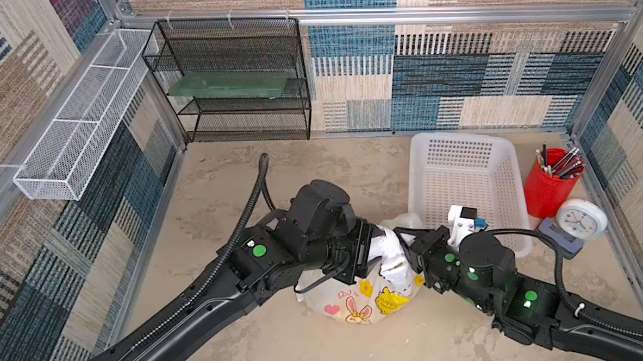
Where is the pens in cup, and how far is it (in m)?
(570, 165), 0.970 m
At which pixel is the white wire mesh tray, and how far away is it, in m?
(53, 171), 0.705 m
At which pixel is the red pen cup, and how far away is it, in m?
(548, 195), 0.987 m
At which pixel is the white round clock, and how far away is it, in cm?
(585, 220), 96.2 cm
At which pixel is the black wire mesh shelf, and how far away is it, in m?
(229, 76), 1.082 m
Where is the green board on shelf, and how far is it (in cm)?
(209, 84), 98.9 cm
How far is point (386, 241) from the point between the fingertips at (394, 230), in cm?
5.5
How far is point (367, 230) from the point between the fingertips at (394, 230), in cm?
11.7
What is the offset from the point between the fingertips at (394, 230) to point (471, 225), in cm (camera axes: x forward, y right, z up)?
-3.5, 12.7, 1.3
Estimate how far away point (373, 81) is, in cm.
113.7
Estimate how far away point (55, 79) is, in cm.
77.2
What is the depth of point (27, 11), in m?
0.708
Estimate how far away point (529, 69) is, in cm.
111.7
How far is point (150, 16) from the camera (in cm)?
93.9
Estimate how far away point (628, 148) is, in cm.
103.9
